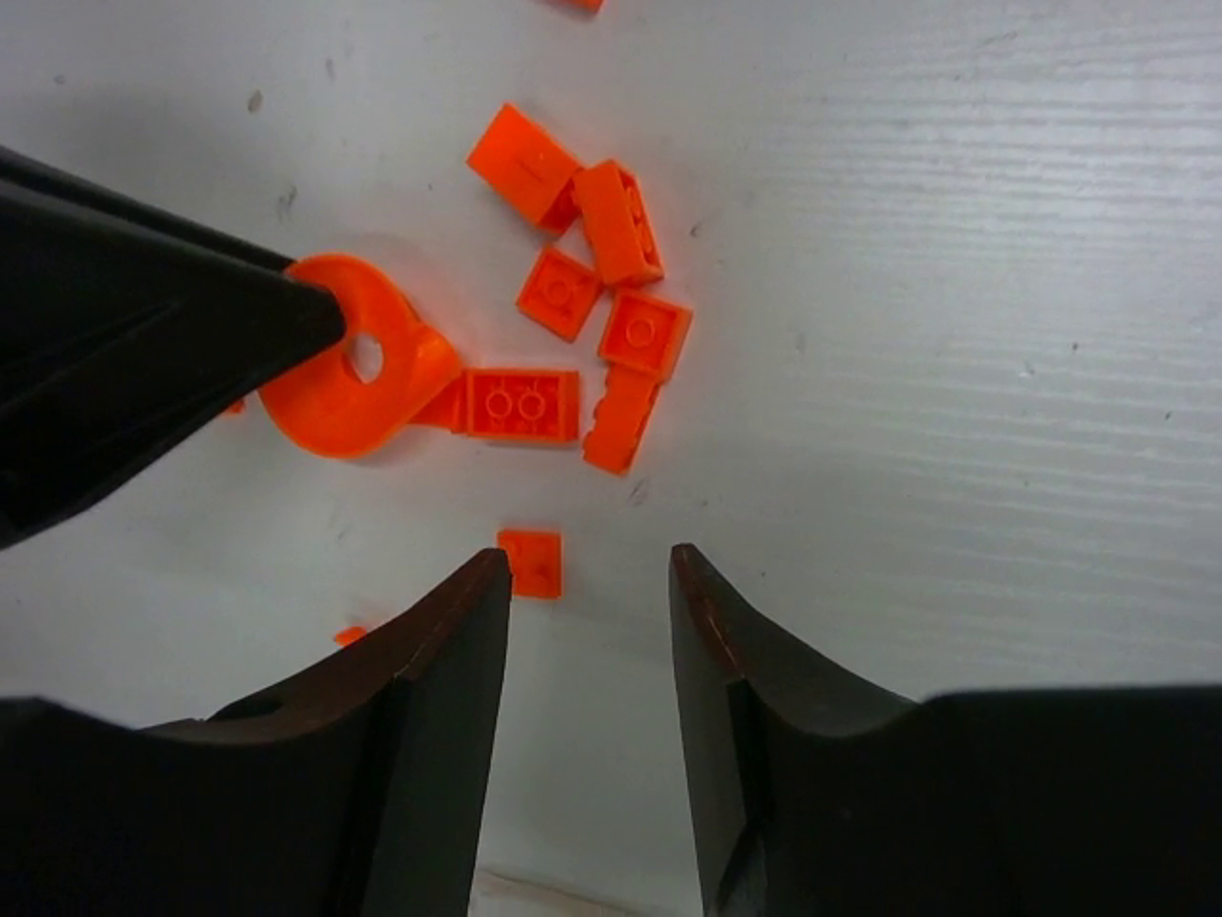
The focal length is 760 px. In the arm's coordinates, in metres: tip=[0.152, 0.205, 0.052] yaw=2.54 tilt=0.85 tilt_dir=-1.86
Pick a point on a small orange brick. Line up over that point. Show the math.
Small orange brick: pixel (537, 564)
Where the gripper would land: (638, 535)
Gap right in the picture ~ -0.026 m
Gap up in the picture ~ -0.008 m
Picture right, in the arm's axes = (cos(yaw), sin(yaw)) = (cos(2.54), sin(2.54)) = (-0.824, 0.566)
Picture up, in the arm's axes = (-sin(yaw), cos(yaw)) = (-0.566, -0.824)
Move = gap right * picture right + gap up * picture up = -0.026 * (-0.824, 0.566) + (-0.008) * (-0.566, -0.824) = (0.026, -0.008) m
Goal = tip + move = (0.152, 0.205) + (0.026, -0.008) = (0.178, 0.197) m
Distance to move = sqrt(0.026**2 + (-0.008)**2) = 0.027 m
Already lined up (within 0.02 m)? 0.027 >= 0.02, so no
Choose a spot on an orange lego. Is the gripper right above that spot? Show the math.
Orange lego: pixel (516, 157)
Where the gripper would land: (638, 535)
Gap right in the picture ~ -0.020 m
Gap up in the picture ~ 0.083 m
Picture right, in the arm's axes = (cos(yaw), sin(yaw)) = (cos(2.54), sin(2.54)) = (-0.824, 0.566)
Picture up, in the arm's axes = (-sin(yaw), cos(yaw)) = (-0.566, -0.824)
Move = gap right * picture right + gap up * picture up = -0.020 * (-0.824, 0.566) + 0.083 * (-0.566, -0.824) = (-0.030, -0.080) m
Goal = tip + move = (0.152, 0.205) + (-0.030, -0.080) = (0.122, 0.125) m
Distance to move = sqrt((-0.030)**2 + (-0.080)**2) = 0.085 m
Lined up (within 0.02 m)? 0.085 >= 0.02, so no
